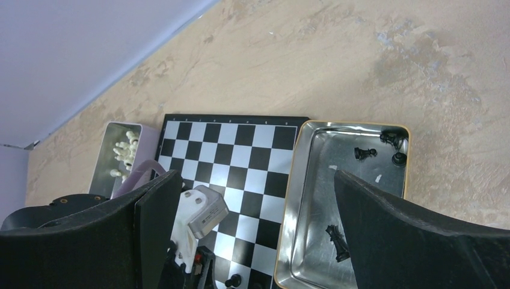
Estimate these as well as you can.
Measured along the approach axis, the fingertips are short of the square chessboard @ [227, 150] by 162 mm.
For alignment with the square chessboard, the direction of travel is left.
